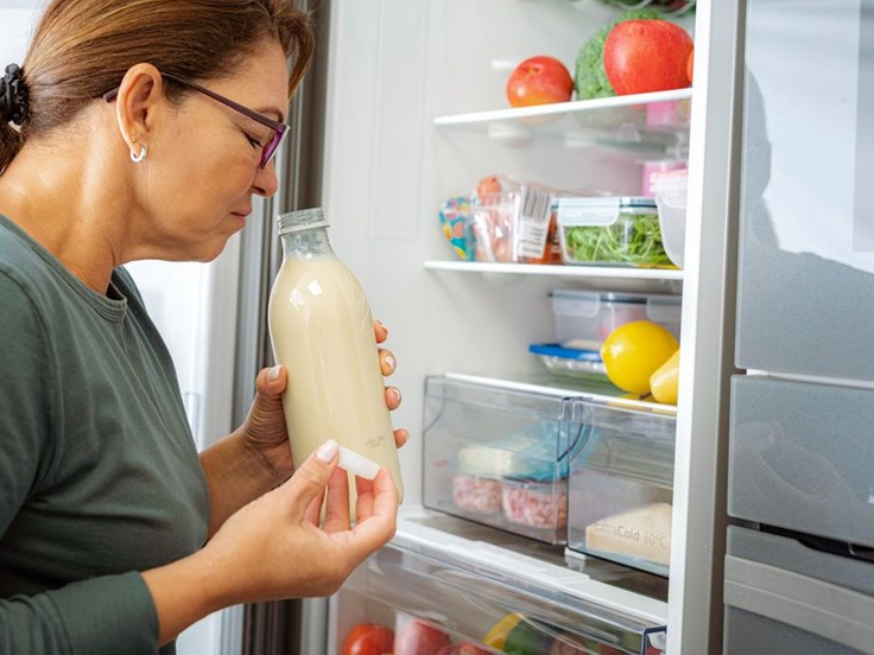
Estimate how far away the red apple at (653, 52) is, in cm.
147.6
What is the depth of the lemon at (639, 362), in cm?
149.4
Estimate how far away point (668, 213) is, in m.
1.388
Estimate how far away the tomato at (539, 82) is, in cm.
166.8
